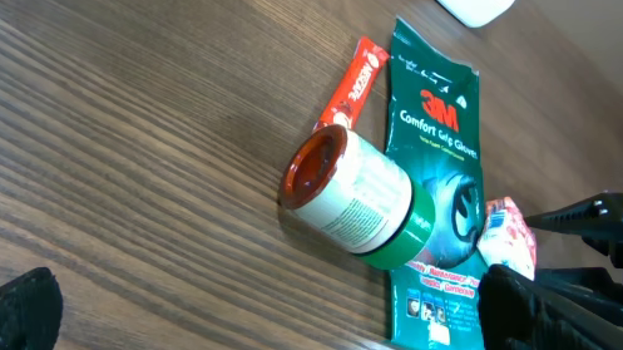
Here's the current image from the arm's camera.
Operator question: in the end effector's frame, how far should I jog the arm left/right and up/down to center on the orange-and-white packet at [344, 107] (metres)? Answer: Go 0.058 m right and 0.045 m down.
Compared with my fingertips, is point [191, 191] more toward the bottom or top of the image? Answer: Point [191, 191] is closer to the top edge than the fingertips.
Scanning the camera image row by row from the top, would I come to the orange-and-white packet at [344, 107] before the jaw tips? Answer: Yes.
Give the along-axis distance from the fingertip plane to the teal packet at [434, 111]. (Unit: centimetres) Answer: 29.3 cm ahead.
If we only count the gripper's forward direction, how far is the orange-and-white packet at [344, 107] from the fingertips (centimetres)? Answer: Roughly 23.8 cm ahead of the tips.
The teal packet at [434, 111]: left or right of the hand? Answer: Right, I think.
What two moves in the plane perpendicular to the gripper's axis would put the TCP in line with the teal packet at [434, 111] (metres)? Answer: The gripper should go 0.154 m right and 0.069 m down.
